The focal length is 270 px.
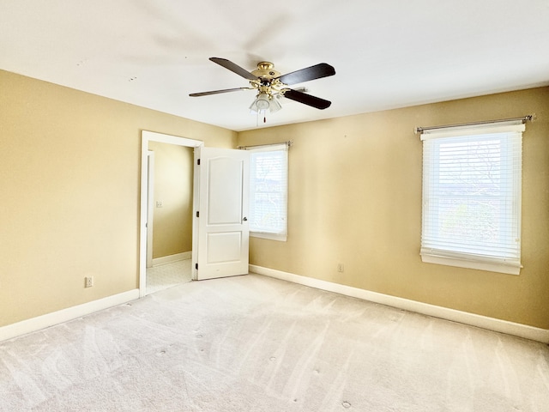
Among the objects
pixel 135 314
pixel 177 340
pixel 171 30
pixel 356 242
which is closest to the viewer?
pixel 171 30

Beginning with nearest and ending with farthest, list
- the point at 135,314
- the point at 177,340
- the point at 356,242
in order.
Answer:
the point at 177,340, the point at 135,314, the point at 356,242

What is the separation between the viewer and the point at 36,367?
2.12 m

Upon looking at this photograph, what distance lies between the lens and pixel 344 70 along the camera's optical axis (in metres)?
2.40

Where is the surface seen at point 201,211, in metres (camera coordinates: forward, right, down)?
(4.23, -1.15, 0.09)

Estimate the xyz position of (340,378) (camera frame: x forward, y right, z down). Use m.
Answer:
(2.06, 0.50, 1.32)

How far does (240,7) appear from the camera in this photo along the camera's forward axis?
1591 millimetres

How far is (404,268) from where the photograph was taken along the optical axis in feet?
11.0

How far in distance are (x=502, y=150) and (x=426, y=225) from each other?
105 centimetres

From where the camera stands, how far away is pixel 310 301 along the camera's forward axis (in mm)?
3531

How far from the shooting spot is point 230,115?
12.7 ft

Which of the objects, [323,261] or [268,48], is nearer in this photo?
[268,48]

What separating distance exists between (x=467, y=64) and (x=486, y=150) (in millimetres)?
1022

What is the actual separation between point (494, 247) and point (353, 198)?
1599 millimetres

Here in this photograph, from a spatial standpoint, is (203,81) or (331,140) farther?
(331,140)

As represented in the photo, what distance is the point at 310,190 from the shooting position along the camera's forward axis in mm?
4105

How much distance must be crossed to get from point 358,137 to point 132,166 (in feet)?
9.86

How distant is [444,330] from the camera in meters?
2.83

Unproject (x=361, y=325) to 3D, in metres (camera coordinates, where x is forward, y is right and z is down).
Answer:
(2.91, 0.94, 1.29)

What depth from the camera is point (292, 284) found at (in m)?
4.20

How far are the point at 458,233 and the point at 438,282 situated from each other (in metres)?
0.62

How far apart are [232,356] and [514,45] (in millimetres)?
3265

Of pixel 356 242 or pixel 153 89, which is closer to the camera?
pixel 153 89
